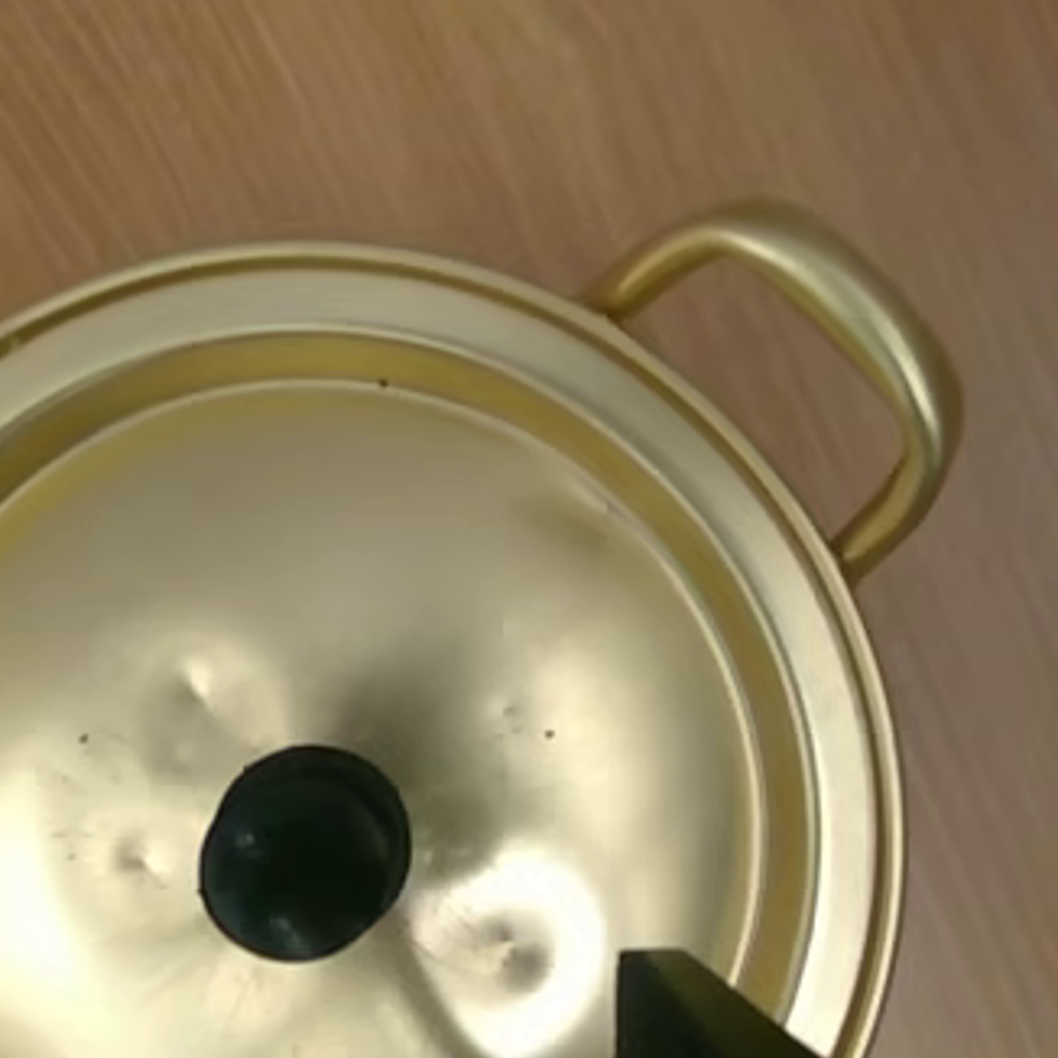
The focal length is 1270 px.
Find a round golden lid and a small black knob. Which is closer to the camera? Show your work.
Round golden lid: at (303, 650), depth: about 17.8 cm
Small black knob: at (309, 845), depth: about 15.2 cm
Depths: 15.2 < 17.8
Closer to the camera: small black knob
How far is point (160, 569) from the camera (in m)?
0.181
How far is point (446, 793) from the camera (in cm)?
17.6
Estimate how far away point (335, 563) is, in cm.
17.8
